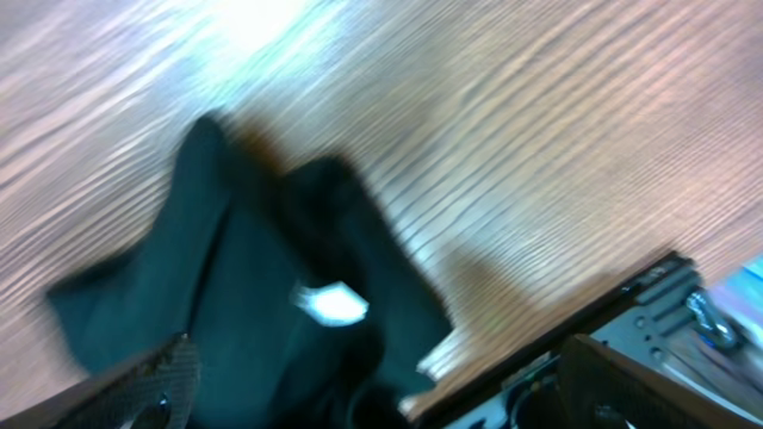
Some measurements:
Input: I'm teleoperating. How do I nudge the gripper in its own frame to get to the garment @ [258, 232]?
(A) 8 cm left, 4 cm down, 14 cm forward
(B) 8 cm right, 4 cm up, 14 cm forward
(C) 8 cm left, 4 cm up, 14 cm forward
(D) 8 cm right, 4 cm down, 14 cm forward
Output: A
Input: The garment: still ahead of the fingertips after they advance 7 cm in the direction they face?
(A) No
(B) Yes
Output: B
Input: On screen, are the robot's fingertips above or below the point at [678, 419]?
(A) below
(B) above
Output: B
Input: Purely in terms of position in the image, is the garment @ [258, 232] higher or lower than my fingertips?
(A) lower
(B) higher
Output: B
